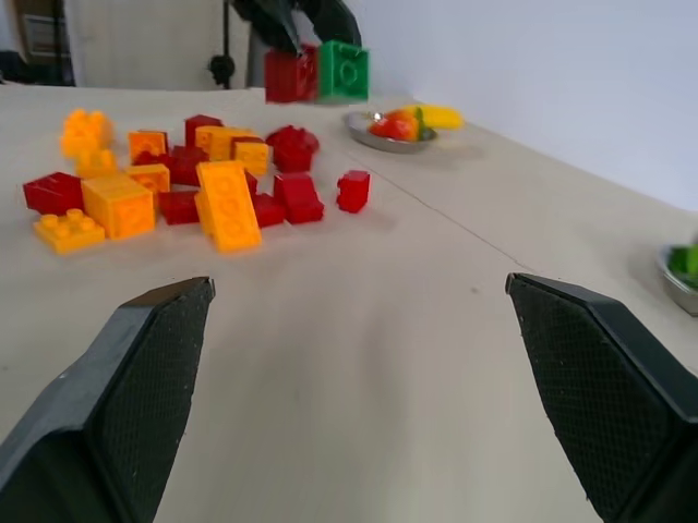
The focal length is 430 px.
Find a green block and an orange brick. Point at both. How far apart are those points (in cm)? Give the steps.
Green block: pixel (343, 60), depth ≈ 28.1 cm
Orange brick: pixel (224, 202), depth ≈ 31.7 cm
Offset in the image plane ≈ 12.4 cm
Depth offset = 31.7 - 28.1 = 3.6 cm
Straight-line distance = √(offset in the image plane² + depth offset²) = √(12.4² + 3.6²) = 12.9 cm
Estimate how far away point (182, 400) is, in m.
0.08
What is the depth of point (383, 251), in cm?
35.6
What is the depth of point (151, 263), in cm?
29.0
